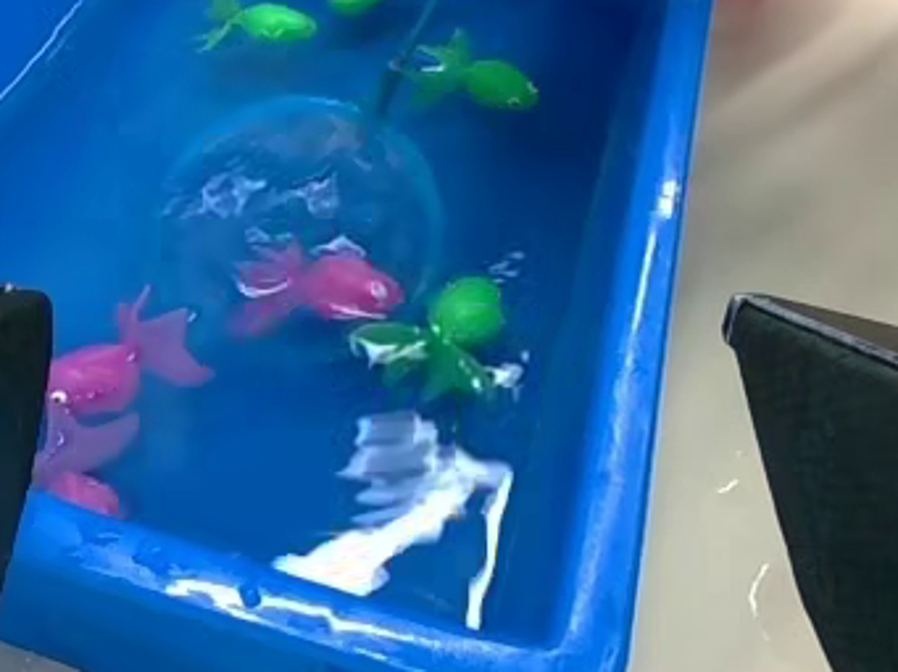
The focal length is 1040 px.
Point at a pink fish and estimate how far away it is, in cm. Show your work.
Position in the image: (338, 285)
Opposite edges: (243, 294), (382, 273)
Span in pixels = √((382 − 243)² + (294 − 273)²) = 141 px
True span ≈ 3.4 cm
Depth = focal length × true span / span in pixels = 1040 × 3.4 / 141 = 25.1 cm
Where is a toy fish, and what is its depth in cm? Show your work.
Position in the image: (269, 22)
Opposite edges: (213, 15), (310, 36)
Span in pixels = √((310 − 213)² + (36 − 15)²) = 99 px
True span ≈ 3.4 cm
Depth = focal length × true span / span in pixels = 1040 × 3.4 / 99 = 35.7 cm
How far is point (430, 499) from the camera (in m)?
0.220
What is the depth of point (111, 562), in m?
0.142
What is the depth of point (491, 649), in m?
0.135
